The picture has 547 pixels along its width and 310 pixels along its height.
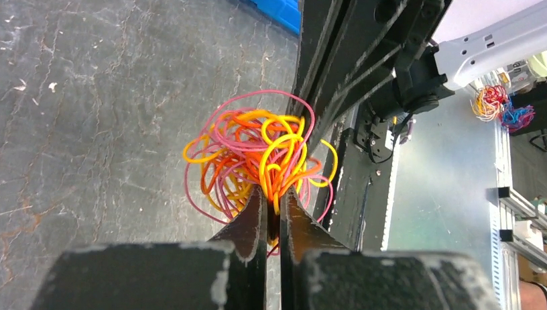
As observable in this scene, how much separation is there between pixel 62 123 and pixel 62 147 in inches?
1.01

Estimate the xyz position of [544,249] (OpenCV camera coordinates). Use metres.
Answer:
(0.757, 0.265, 0.787)

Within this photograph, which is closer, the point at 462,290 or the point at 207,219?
the point at 462,290

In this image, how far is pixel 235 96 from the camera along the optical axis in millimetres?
408

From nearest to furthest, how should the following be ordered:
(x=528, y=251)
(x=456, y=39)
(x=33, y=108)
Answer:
(x=33, y=108) < (x=456, y=39) < (x=528, y=251)

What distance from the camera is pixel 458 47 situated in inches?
15.55

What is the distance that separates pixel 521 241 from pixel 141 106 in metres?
0.87

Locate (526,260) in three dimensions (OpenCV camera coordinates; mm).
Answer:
(664, 278, 741)

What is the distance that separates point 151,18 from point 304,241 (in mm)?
391

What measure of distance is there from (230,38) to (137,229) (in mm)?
289

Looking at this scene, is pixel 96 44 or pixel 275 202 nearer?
pixel 275 202

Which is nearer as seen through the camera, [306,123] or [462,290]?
[462,290]

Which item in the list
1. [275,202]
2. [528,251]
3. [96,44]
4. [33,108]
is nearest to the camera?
[275,202]

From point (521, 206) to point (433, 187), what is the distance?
34.9 cm

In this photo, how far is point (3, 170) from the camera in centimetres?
26.5

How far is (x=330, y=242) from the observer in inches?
3.03

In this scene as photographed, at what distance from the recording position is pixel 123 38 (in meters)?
0.35

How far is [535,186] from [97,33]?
3.88 meters

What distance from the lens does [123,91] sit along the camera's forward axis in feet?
1.09

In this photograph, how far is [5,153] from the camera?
0.27 meters

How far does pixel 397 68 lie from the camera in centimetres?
16.4

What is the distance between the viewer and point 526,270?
2.416 feet

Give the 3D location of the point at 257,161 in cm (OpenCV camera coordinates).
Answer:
(-0.8, 0.3, 13.6)
